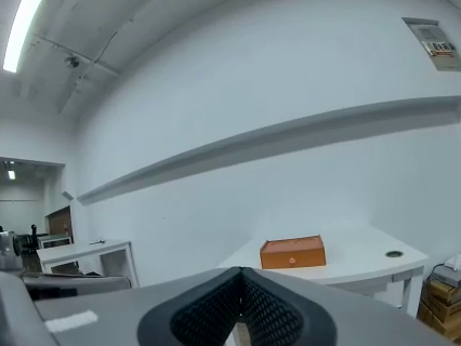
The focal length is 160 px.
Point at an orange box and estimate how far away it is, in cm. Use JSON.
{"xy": [292, 251], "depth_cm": 57.1}
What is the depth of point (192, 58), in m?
1.287
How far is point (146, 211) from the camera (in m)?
1.623
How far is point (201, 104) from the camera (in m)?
1.215
